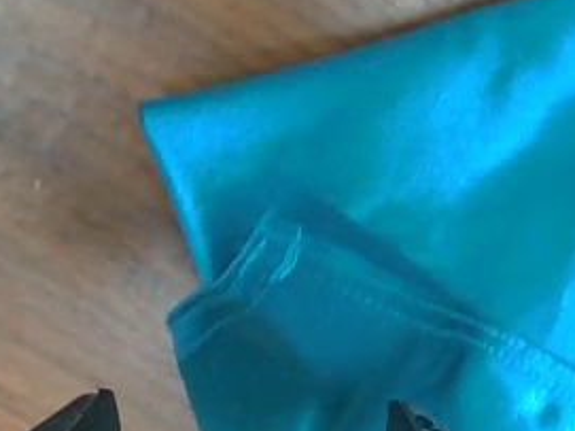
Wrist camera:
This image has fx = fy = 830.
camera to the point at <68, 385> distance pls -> about 19.3 centimetres
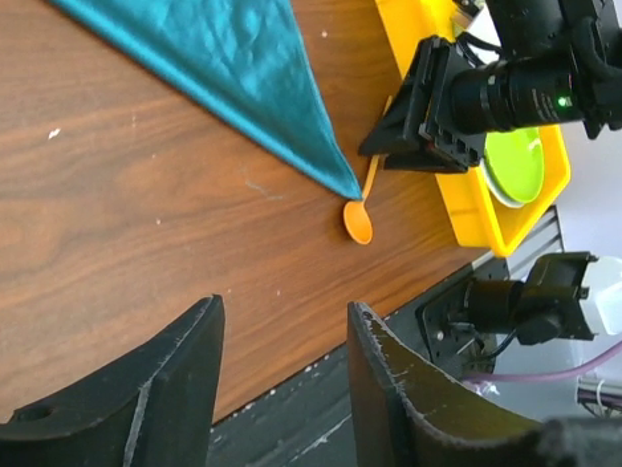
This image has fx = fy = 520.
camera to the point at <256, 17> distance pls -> about 43.6 centimetres
